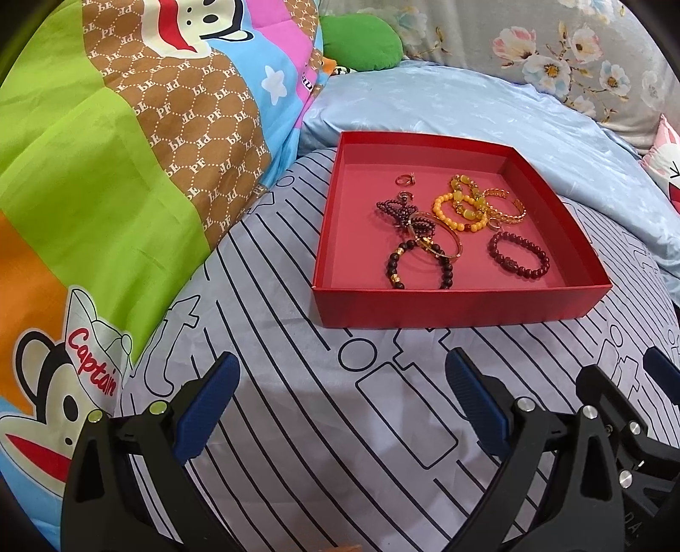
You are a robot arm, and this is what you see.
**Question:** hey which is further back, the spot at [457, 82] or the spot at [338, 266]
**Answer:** the spot at [457, 82]

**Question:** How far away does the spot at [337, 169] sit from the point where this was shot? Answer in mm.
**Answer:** 245 mm

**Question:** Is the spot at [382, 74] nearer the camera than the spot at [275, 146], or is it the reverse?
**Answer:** the spot at [275, 146]

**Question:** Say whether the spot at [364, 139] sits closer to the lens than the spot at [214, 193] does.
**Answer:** no

